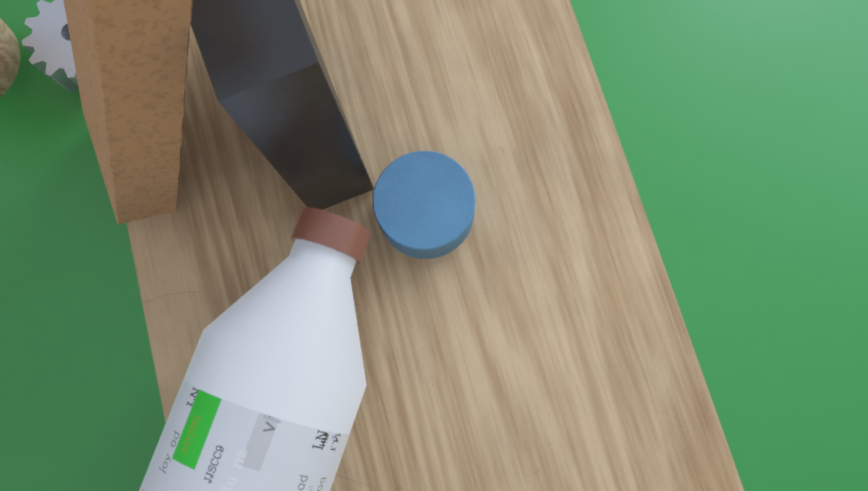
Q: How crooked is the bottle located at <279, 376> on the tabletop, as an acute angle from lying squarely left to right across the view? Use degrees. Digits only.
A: 71
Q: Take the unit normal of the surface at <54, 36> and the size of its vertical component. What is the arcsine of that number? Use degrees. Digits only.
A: 90
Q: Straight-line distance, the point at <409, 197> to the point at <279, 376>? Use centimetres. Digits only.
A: 9.8
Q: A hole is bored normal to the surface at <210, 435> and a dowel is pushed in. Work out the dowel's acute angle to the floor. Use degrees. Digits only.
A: 78
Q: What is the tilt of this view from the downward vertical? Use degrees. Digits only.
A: 12
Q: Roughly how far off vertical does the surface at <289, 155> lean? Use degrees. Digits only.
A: 0
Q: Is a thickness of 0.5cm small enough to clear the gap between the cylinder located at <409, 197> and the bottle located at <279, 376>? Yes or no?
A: yes
